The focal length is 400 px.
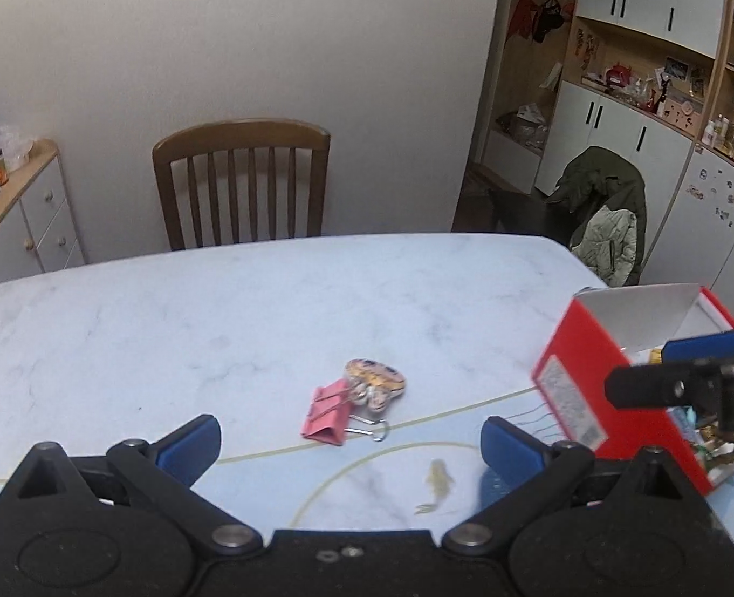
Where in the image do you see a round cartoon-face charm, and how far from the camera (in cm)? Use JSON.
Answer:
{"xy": [376, 384], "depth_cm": 32.3}

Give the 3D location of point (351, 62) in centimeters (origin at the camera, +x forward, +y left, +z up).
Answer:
(98.5, 3.8, 66.1)

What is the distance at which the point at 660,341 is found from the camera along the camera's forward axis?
1.450 feet

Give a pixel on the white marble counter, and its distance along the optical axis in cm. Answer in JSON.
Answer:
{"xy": [200, 325], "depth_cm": 39.0}

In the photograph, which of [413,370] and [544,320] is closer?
[413,370]

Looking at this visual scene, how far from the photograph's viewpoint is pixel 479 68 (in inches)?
43.55

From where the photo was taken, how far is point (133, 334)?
367mm

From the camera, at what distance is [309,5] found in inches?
33.13

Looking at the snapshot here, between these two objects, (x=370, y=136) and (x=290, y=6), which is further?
(x=370, y=136)

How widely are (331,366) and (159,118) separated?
0.910m

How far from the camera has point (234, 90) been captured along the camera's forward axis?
92.6 centimetres

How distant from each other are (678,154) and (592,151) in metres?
0.609

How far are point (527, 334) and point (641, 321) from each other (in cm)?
14.6

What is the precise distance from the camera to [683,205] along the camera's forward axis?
1.491 metres

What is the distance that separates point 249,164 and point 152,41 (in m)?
0.442

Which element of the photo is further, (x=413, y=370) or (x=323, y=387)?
(x=413, y=370)

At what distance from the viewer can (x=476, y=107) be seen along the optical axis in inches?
47.10

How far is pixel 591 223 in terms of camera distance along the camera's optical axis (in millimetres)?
1228

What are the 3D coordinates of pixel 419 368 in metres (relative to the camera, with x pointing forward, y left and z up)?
(0.380, -0.050, -0.067)
